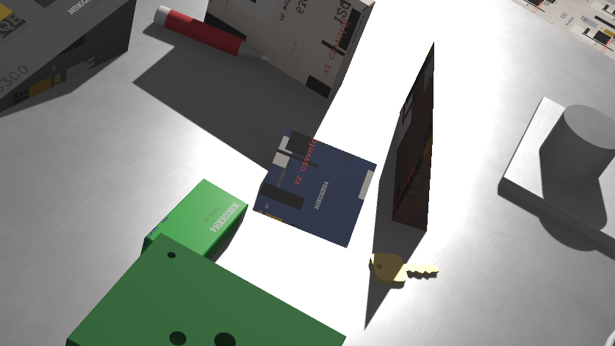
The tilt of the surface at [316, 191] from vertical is 67°.
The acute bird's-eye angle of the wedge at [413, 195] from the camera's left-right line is 82°.
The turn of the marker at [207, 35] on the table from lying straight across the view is 15°.
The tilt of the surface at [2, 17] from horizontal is 19°.
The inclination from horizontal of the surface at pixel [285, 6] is 90°.
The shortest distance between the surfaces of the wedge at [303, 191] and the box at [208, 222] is 1.5 cm.
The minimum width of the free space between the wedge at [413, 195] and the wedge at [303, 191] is 2.3 cm.
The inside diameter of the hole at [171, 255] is 0.5 cm.
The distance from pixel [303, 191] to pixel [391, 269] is 8.0 cm.
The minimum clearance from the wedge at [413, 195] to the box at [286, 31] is 5.4 cm.
